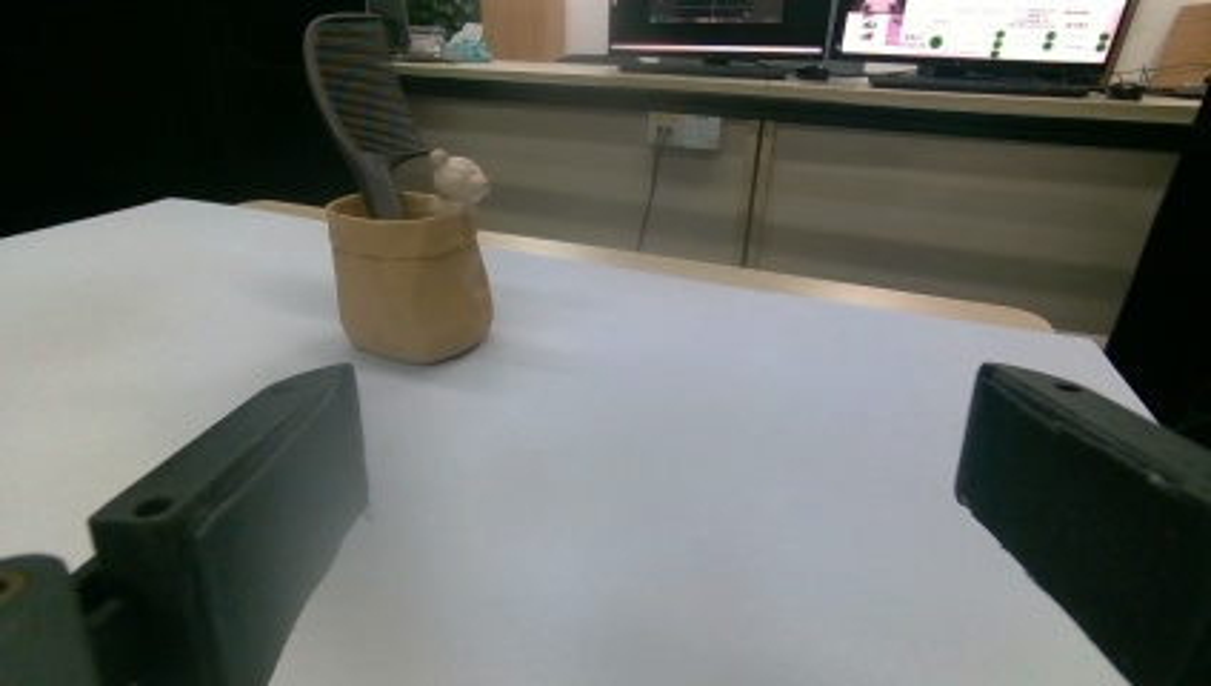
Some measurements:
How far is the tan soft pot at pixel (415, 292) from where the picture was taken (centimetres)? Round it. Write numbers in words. Thirty-one centimetres.
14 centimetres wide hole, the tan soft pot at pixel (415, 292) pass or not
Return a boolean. True
